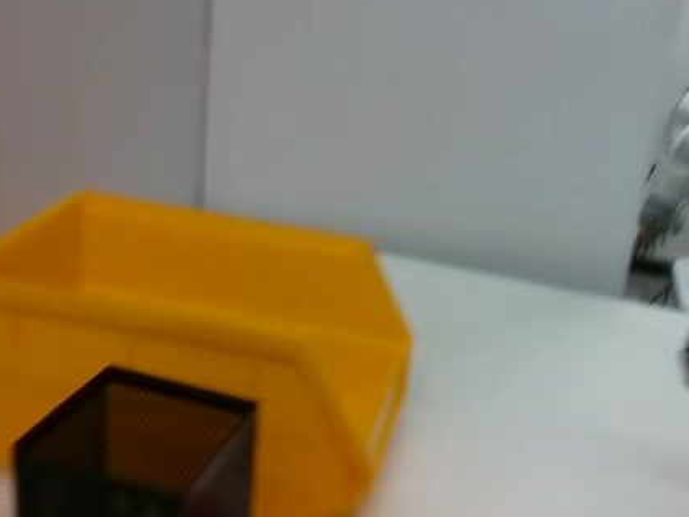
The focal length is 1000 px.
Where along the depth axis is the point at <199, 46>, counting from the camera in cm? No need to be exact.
87
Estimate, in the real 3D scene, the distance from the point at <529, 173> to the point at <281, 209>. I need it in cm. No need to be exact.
23
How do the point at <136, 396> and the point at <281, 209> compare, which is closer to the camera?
point at <136, 396>
